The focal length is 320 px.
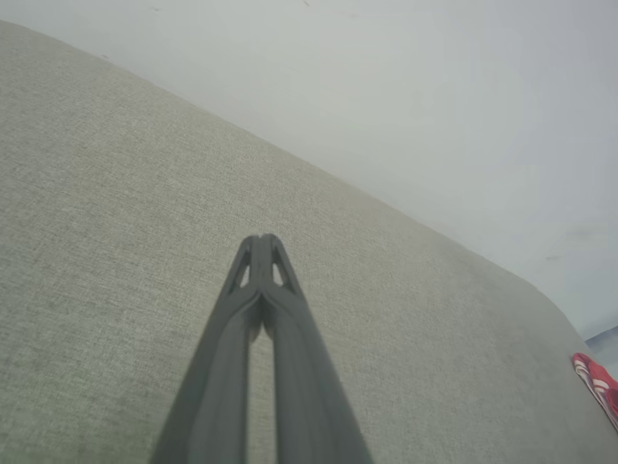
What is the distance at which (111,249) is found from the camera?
0.630 ft

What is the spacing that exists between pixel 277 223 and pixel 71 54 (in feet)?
1.057

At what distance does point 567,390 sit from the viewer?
1.353 ft

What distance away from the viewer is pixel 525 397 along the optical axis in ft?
1.131

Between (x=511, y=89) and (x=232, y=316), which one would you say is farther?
(x=511, y=89)

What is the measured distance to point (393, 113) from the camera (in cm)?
59.8

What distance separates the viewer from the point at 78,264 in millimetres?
174

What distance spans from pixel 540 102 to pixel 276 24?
0.491 metres

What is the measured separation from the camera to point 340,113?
1.947ft

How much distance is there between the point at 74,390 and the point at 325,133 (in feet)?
1.866

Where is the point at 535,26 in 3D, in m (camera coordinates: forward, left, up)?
(0.514, -0.363, 0.328)

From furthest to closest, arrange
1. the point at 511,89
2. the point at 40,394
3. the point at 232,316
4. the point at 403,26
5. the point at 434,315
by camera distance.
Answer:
the point at 511,89, the point at 403,26, the point at 434,315, the point at 40,394, the point at 232,316

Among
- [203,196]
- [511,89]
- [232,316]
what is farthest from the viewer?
[511,89]

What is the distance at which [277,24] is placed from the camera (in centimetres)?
49.6

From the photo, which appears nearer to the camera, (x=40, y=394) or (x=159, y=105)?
(x=40, y=394)

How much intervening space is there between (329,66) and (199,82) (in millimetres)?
232

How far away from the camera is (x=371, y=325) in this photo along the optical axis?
28.2 cm

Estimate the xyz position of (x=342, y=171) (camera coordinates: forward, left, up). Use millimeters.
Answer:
(673, -69, 129)

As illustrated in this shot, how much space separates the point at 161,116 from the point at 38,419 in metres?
0.304

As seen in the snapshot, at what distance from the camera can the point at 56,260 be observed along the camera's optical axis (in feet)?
0.552

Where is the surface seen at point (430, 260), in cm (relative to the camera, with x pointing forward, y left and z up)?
(43.9, -15.9, -3.7)

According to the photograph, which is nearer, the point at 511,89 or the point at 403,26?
the point at 403,26

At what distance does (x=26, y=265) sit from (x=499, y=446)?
37.3 cm
